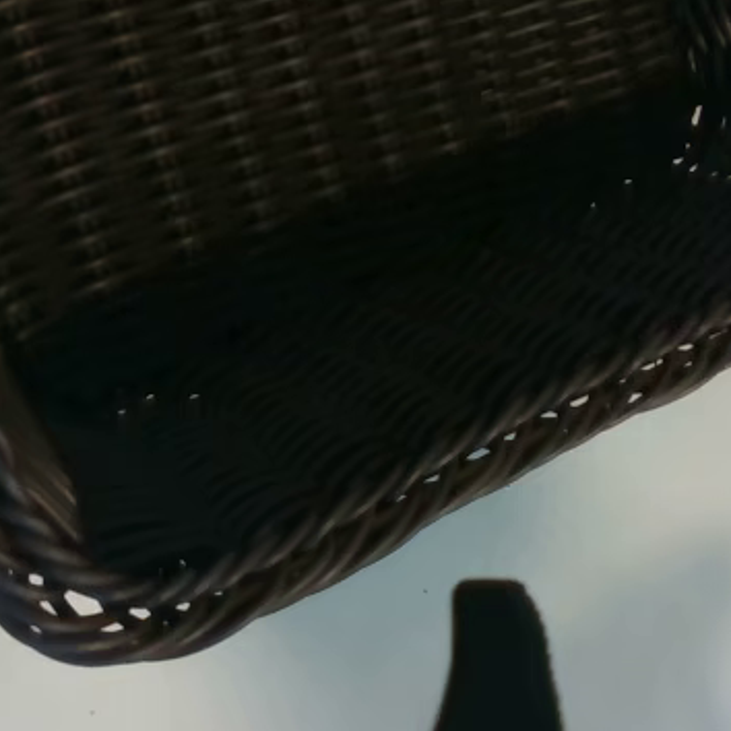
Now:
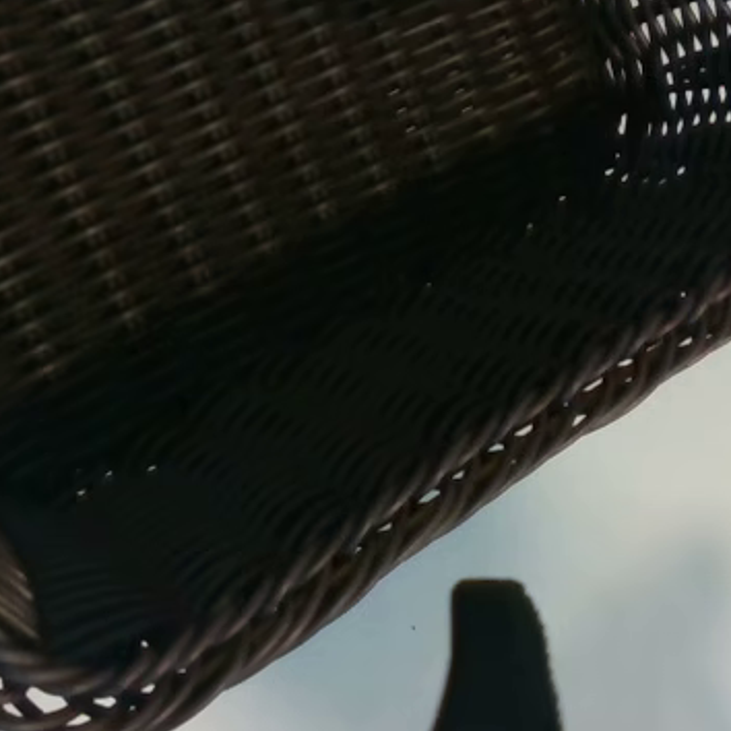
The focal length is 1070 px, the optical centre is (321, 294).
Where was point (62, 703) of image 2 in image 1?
[98, 608]
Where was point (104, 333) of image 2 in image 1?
[162, 256]
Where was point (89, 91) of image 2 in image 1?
[178, 10]
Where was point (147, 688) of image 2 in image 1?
[182, 606]
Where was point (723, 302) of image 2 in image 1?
out of view
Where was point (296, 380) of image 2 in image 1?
[346, 328]
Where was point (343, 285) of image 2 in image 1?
[401, 241]
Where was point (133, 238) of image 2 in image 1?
[202, 164]
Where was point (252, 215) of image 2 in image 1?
[321, 158]
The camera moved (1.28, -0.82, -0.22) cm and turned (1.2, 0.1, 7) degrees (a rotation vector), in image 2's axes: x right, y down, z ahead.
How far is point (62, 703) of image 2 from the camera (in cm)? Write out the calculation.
Same point in image 1: (98, 608)
Lens distortion: small
Without the rotation = (98, 608) rotated by (-1.2, -0.1, -7) degrees = (136, 658)
Parallax in x = 136 - 62 = 74 px
Pixels from centre = 136 - 321 = -185 px
Depth = (focal length * move right - pixels from centre * move ahead) / parallax = (1070 * 1.28 - (-185) * (-0.22)) / 74 = (1369.6 - 40.7) / 74 = 1328.9 / 74 = 18.0 cm
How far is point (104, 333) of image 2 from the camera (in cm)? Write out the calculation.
Same point in image 1: (162, 256)
Lens distortion: small
Without the rotation = (162, 256) rotated by (-1.2, -0.1, -7) degrees = (158, 298)
Parallax in x = 158 - 104 = 54 px
Pixels from centre = 158 - 321 = -163 px
Depth = (focal length * move right - pixels from centre * move ahead) / parallax = (1070 * 1.28 - (-163) * (-0.22)) / 54 = (1369.6 - 35.86) / 54 = 1333.74 / 54 = 24.7 cm
